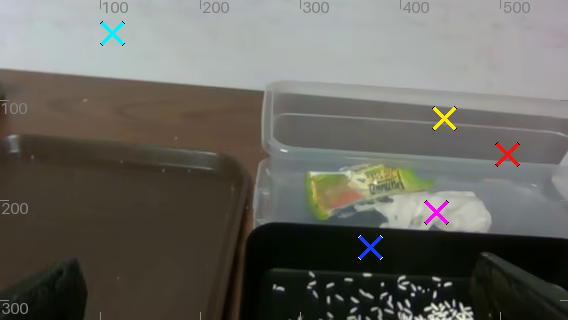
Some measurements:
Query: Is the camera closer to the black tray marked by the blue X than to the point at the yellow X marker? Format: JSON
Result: {"answer": true}
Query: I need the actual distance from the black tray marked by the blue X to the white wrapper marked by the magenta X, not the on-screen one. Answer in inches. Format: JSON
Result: {"answer_in": 3.1}
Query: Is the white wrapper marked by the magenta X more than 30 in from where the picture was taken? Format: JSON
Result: {"answer": false}
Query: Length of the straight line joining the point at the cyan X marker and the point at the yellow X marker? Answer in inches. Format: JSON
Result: {"answer_in": 19.2}
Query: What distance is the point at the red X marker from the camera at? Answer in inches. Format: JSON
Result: {"answer_in": 16.5}
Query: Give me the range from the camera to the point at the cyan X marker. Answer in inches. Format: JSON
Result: {"answer_in": 22.9}
